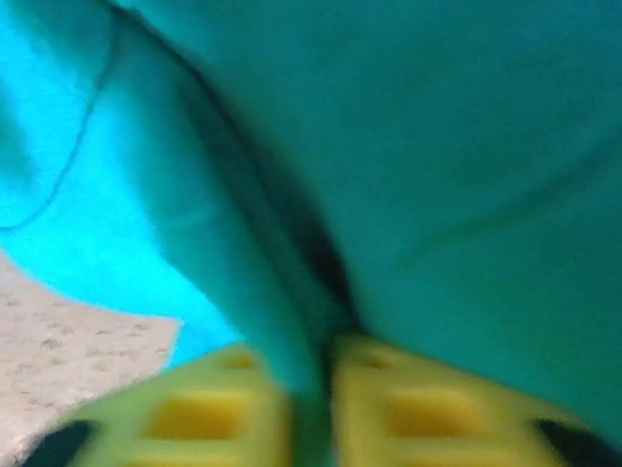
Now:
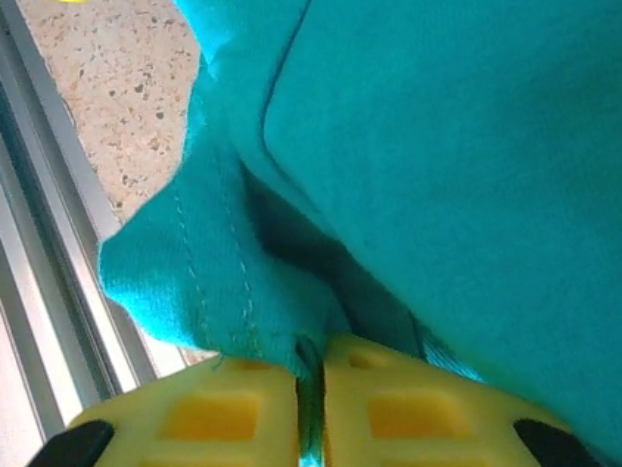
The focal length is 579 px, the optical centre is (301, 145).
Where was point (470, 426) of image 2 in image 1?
on the gripper
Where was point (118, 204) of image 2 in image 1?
out of view
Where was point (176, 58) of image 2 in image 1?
hidden
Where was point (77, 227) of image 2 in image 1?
out of view
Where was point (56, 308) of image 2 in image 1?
out of view
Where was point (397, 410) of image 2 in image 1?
on the gripper
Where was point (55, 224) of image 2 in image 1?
out of view
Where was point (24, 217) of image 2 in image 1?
out of view
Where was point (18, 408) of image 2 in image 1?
out of view
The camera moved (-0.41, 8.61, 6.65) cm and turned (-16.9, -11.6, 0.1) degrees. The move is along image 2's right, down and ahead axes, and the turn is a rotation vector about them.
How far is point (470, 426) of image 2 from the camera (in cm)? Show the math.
In image 1: it moves with the camera, so can't triangulate
Depth ≈ 6.3 cm
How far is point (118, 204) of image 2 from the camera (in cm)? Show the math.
In image 1: out of view, so can't triangulate
Depth ≈ 21.8 cm
